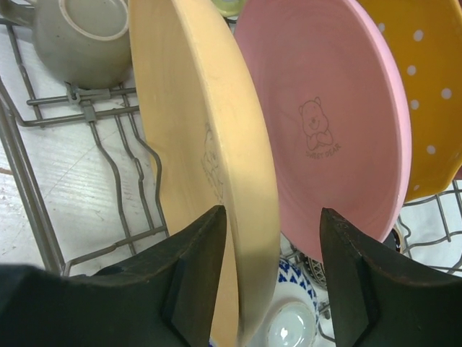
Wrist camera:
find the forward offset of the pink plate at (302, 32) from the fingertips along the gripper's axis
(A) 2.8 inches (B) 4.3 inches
(B) 4.3 inches
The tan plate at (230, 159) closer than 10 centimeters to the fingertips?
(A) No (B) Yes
(B) Yes
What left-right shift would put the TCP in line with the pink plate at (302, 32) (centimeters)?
right by 1.8 centimeters
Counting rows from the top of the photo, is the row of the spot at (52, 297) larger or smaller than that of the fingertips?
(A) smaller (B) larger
(B) larger
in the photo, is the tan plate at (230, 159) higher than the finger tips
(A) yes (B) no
(A) yes
